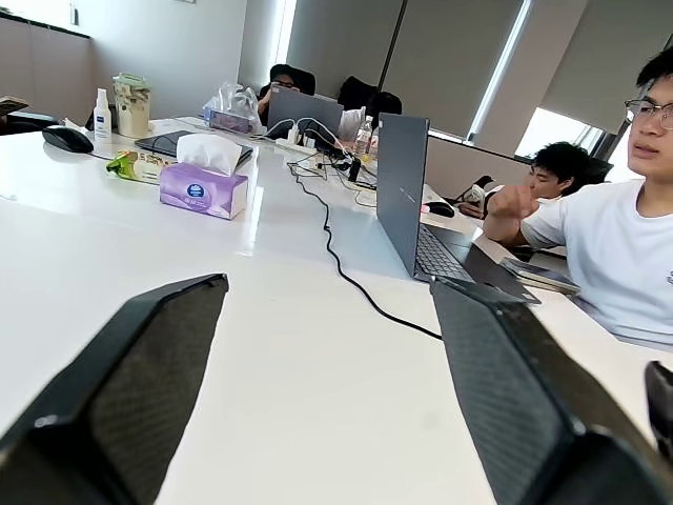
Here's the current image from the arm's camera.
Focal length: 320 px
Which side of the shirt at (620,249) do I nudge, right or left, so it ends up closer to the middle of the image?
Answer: Right
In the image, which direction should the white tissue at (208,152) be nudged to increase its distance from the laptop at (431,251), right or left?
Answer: Left
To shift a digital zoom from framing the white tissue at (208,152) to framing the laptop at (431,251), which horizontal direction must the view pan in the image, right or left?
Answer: Right
